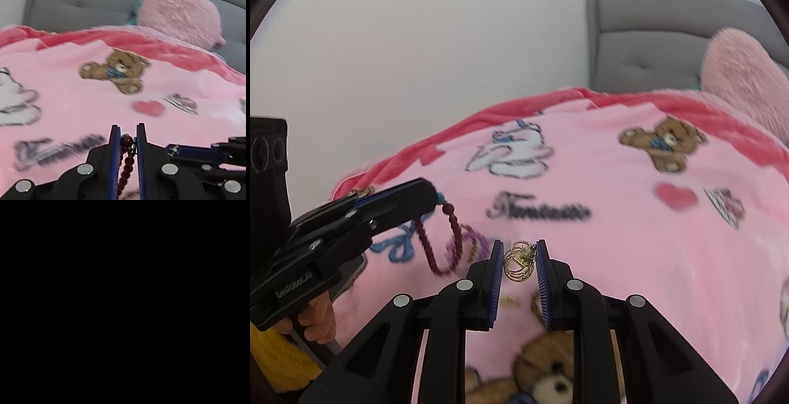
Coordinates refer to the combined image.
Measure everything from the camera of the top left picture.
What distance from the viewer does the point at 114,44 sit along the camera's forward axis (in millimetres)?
666

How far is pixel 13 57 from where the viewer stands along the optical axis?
53.5 cm

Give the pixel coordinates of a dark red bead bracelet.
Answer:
(125, 168)

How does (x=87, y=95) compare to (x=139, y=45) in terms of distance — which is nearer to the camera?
(x=87, y=95)

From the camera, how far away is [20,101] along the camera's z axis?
1.209 feet

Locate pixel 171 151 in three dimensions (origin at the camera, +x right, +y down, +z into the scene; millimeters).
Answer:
(44, 47, 176)

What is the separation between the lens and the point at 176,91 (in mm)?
585

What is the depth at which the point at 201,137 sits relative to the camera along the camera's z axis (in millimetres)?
405

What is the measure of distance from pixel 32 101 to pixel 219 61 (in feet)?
2.330

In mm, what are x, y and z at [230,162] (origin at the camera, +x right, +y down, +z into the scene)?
(96, 59, 157)

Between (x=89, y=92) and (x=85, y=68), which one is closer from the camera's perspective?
(x=89, y=92)

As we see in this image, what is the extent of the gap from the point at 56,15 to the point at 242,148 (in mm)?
1039

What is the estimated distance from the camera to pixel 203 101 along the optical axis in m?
0.563

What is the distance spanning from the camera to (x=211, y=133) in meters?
0.419

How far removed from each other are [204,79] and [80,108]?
428 mm

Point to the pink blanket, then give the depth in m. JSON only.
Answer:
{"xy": [55, 112], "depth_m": 0.385}

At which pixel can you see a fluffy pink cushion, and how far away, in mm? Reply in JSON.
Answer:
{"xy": [178, 11], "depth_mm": 752}

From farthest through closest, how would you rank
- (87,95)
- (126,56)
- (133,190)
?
(126,56) → (87,95) → (133,190)

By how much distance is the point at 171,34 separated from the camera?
2.593 ft

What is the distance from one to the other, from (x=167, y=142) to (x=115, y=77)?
27.2cm
